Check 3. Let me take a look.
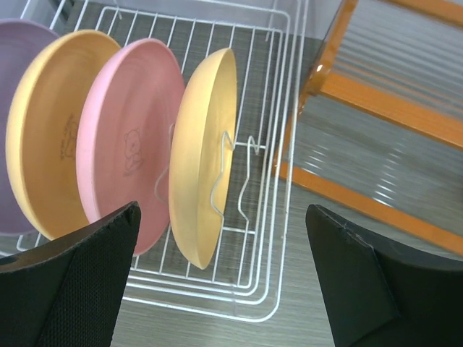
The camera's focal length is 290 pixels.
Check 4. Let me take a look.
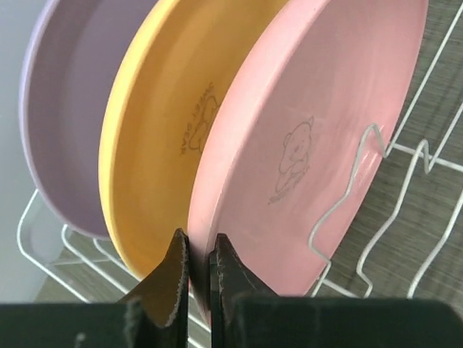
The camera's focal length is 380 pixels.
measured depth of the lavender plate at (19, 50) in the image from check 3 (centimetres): 25.0
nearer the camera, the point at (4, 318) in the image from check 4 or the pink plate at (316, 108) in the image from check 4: point at (4, 318) in the image from check 4
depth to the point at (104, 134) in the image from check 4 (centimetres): 14.9
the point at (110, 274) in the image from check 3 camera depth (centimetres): 11.1
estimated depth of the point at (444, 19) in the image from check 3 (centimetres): 26.4
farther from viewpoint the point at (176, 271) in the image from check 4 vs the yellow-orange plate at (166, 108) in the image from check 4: yellow-orange plate at (166, 108) in the image from check 4
